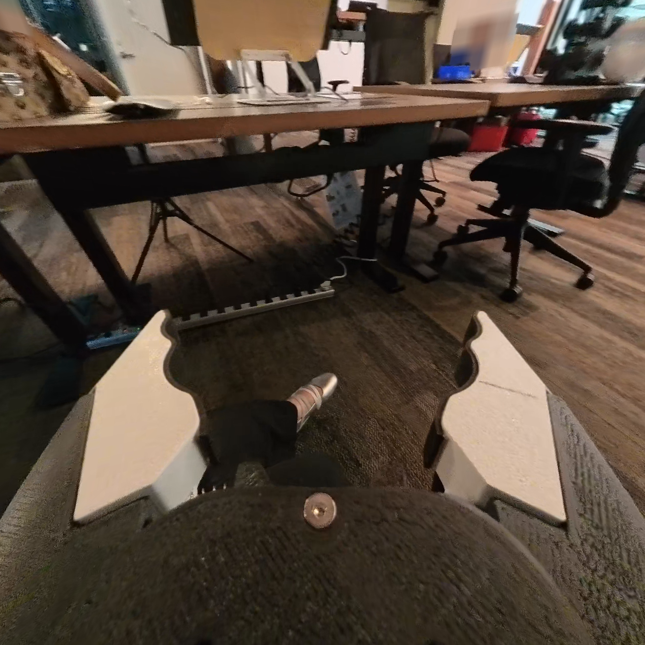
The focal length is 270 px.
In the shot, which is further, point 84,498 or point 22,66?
point 22,66

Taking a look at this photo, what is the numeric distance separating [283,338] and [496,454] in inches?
38.93

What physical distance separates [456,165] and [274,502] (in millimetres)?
3761

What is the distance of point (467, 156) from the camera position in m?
3.362

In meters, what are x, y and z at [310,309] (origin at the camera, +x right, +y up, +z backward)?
(-0.050, 0.055, -1.161)

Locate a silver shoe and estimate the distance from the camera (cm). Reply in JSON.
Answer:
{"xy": [314, 392], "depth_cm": 75.5}

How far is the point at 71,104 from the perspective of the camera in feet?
1.758

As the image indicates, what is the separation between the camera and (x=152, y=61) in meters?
3.269

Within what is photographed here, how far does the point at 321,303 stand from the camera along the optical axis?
119.1 cm

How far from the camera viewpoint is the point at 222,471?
335 mm

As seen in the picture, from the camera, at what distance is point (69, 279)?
1.327 m

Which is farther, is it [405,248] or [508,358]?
[405,248]

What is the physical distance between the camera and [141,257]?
1.186 m

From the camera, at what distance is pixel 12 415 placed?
79.6cm

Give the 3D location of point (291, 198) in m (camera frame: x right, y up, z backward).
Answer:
(-0.254, 1.027, -2.233)

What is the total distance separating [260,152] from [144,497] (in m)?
0.686

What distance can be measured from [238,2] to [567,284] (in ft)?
5.288

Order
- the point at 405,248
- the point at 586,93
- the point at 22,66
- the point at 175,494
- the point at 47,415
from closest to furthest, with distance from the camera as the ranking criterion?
the point at 175,494
the point at 22,66
the point at 47,415
the point at 586,93
the point at 405,248
